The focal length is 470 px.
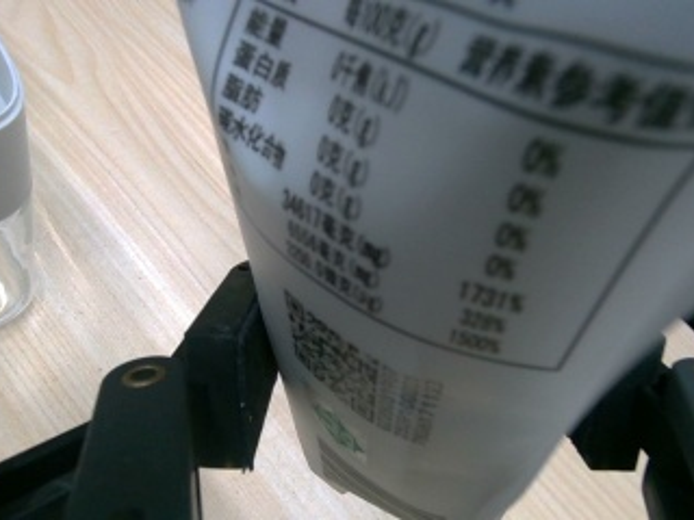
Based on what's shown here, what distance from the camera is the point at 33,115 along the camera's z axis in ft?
0.81

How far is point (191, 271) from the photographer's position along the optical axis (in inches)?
9.28

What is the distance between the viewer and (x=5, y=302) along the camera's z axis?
7.46 inches

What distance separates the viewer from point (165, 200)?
25.3 centimetres

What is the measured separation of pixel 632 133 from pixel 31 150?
27.0cm

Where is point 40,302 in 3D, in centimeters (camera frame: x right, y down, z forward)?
(-12.7, 1.7, 19.6)

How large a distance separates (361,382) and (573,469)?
0.882 ft

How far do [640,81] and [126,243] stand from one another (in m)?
0.23

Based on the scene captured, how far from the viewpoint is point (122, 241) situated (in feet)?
0.75

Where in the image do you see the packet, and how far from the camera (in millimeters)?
[463,217], 44 millimeters

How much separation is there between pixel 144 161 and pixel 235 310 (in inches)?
8.47

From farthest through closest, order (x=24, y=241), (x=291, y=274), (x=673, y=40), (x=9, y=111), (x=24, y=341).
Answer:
(x=24, y=241), (x=24, y=341), (x=9, y=111), (x=291, y=274), (x=673, y=40)

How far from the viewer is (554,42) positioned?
1.42 inches

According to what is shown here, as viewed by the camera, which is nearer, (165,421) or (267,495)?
(165,421)

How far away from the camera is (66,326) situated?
195 millimetres

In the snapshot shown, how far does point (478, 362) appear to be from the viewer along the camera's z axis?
55 millimetres

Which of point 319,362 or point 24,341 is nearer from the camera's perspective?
point 319,362

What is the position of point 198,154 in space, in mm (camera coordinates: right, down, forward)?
(-89, -63, 283)
